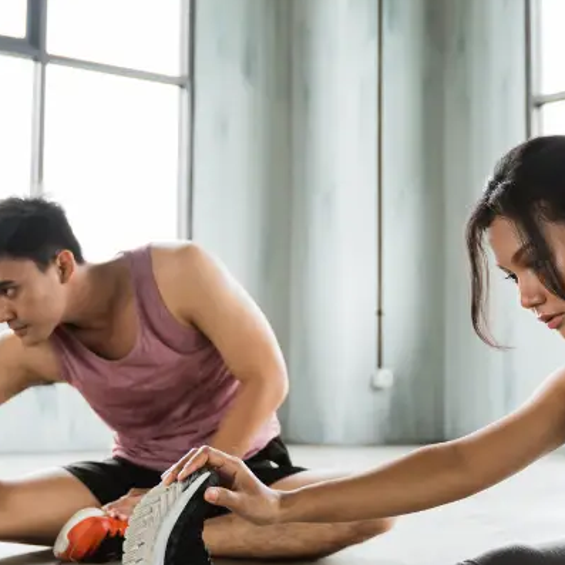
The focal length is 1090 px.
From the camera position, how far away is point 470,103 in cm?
619

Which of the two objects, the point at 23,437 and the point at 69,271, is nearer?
the point at 69,271

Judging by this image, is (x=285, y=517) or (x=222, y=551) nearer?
(x=285, y=517)

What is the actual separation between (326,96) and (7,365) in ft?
13.4

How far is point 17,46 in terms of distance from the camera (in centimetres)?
556

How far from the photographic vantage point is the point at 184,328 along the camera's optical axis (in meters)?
2.20

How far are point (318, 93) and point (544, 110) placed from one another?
50.1 inches

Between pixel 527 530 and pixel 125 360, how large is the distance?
1130mm

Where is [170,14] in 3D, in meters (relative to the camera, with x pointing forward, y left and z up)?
(6.12, 0.62, 1.48)

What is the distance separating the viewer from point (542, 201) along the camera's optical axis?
128 centimetres

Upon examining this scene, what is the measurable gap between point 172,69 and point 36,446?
7.12 feet

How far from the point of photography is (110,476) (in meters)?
2.32

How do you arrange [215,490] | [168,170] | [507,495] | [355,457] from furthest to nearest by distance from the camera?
[168,170] > [355,457] > [507,495] > [215,490]

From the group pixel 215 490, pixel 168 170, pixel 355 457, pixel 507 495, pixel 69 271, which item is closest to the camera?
pixel 215 490

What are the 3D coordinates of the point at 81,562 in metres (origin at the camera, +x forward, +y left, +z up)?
(2.19, 0.40, -0.56)

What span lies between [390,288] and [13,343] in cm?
400

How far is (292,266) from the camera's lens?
6245 millimetres

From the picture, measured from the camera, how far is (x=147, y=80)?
19.5 ft

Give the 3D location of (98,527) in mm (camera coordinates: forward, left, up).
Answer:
(2165, 363, -485)

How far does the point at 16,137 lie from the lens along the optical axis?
5569 millimetres

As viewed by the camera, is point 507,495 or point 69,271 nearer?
point 69,271

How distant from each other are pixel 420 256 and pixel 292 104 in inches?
45.2

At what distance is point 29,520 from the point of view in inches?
87.9
